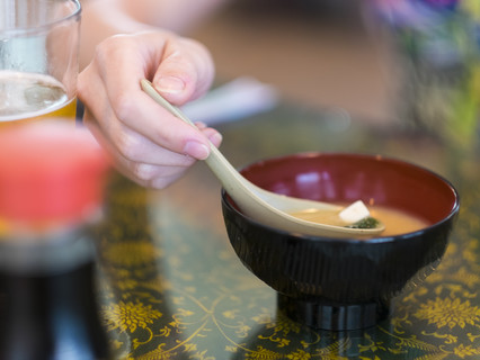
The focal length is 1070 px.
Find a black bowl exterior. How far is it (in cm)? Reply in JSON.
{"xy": [341, 262], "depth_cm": 47.8}
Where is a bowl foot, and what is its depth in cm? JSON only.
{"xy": [334, 314], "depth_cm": 51.2}
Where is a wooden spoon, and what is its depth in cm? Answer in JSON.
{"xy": [265, 198], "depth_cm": 55.7}
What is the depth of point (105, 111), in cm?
57.8
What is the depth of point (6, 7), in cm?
56.0
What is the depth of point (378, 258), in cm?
47.7
